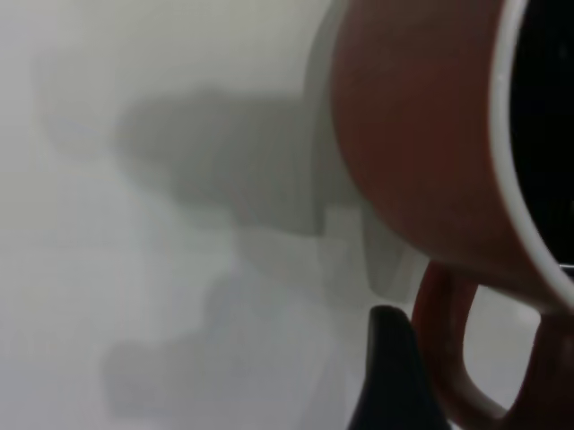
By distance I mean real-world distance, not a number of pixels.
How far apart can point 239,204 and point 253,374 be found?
0.208 ft

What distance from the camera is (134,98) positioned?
175mm

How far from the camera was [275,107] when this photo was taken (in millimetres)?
179

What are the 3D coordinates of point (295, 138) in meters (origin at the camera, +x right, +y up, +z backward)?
(0.001, 0.028, -0.182)

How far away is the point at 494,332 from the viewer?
7.96 inches

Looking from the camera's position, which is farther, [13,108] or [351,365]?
[351,365]

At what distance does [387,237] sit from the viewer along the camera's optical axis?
0.629 ft

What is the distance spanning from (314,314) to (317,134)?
0.06 m

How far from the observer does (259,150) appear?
18.2 cm

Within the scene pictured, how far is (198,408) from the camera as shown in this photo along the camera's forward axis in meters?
0.20

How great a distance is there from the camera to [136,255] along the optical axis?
187mm

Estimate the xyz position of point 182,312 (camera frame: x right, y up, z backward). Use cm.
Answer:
(-3.9, -3.2, -19.2)

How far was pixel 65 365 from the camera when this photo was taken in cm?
19.4

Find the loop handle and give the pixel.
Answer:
(457, 359)

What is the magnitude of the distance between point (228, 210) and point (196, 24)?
0.195 ft

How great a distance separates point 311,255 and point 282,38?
0.238 feet

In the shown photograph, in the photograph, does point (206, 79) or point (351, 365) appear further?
point (351, 365)

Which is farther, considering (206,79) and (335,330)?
(335,330)
